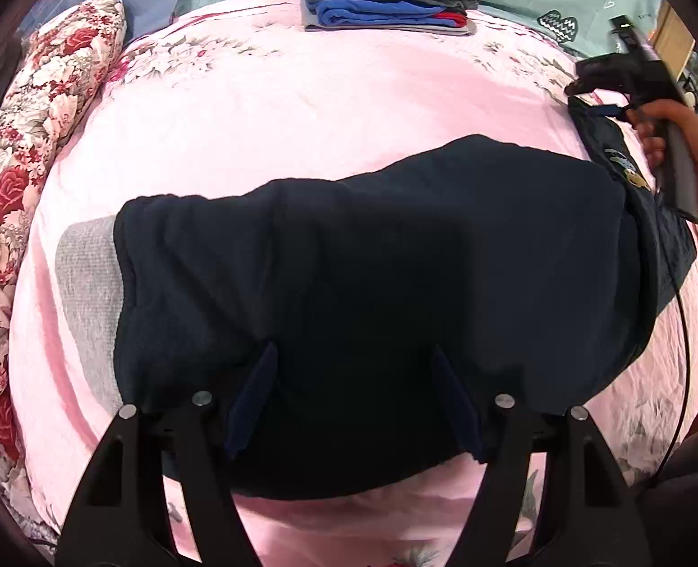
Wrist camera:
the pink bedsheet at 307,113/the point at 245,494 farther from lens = pink bedsheet at 307,113
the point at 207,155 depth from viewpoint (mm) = 168
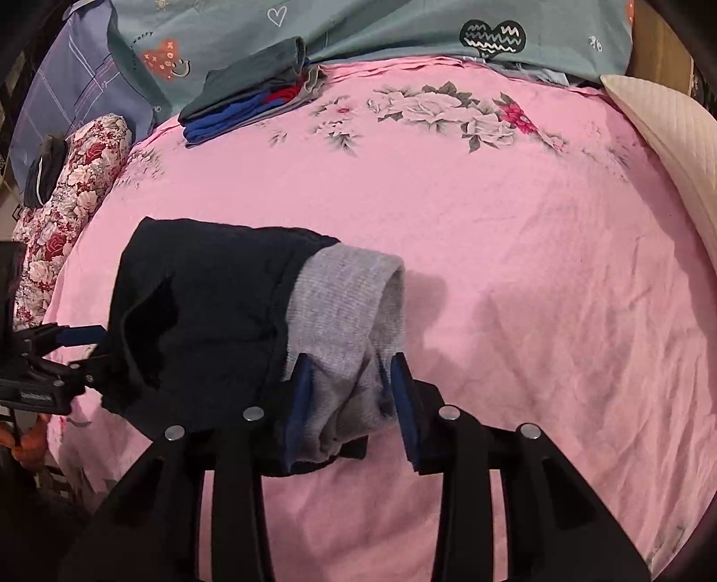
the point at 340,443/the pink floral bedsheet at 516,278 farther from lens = pink floral bedsheet at 516,278
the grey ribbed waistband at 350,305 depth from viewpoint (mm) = 109
